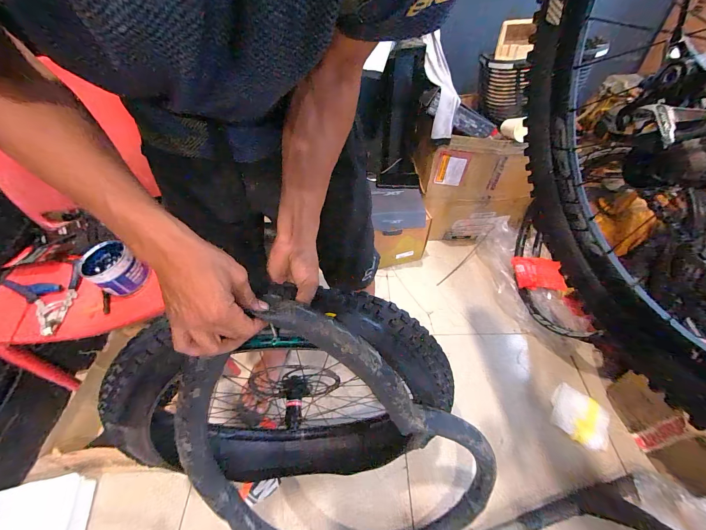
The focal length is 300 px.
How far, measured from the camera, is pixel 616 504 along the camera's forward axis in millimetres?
749

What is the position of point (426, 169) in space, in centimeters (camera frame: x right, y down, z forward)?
(27.1, -34.7, 109.2)

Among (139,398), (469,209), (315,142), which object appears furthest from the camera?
(469,209)

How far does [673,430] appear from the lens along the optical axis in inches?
29.64

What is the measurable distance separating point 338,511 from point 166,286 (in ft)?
2.60

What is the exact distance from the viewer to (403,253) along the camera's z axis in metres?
1.21

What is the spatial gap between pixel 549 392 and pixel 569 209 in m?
0.75

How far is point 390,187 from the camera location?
3.675 ft

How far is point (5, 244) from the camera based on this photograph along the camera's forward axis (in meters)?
0.83

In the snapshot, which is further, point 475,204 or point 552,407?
point 475,204

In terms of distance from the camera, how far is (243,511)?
0.55 metres

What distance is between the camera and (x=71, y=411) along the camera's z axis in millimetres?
848

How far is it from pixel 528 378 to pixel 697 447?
0.37m

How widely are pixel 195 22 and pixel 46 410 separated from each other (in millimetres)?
1240

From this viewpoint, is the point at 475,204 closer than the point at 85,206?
No

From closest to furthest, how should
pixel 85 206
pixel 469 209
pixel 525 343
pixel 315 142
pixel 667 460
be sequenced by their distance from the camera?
pixel 85 206
pixel 315 142
pixel 667 460
pixel 525 343
pixel 469 209

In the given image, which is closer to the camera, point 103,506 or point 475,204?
point 103,506

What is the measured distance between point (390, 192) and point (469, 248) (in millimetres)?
451

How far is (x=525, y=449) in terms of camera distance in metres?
0.85

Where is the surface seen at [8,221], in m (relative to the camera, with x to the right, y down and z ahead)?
(-0.968, -0.122, 0.844)

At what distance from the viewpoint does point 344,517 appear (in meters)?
0.77

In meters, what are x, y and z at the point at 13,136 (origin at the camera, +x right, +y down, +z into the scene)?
(-0.308, -0.116, 0.273)

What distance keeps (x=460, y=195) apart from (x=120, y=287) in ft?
3.53
